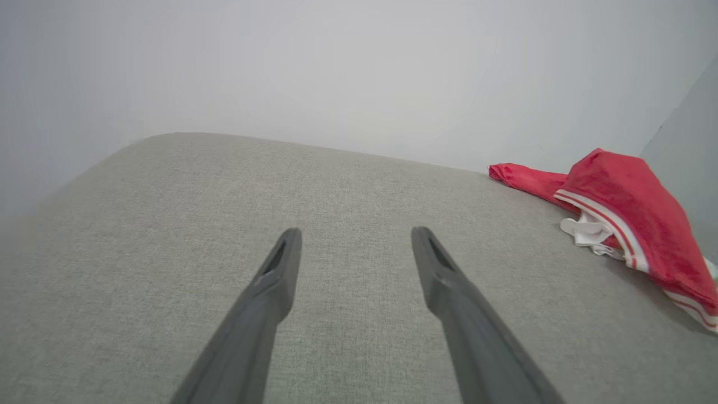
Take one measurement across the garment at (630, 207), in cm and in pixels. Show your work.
Real span ≈ 10.4 cm
Opposite edges: (601, 253), (653, 173)
Span in pixels = √((653 − 601)² + (253 − 173)²) = 95 px
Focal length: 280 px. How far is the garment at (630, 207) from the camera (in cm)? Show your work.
Distance from the camera = focal length × real span ÷ span in pixels = 280 × 10.4 ÷ 95 = 30.7 cm
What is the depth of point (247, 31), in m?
0.478
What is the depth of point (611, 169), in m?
0.309
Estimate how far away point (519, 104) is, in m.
0.567
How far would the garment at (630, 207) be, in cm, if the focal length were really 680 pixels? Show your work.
Distance from the camera = focal length × real span ÷ span in pixels = 680 × 10.4 ÷ 95 = 74.4 cm
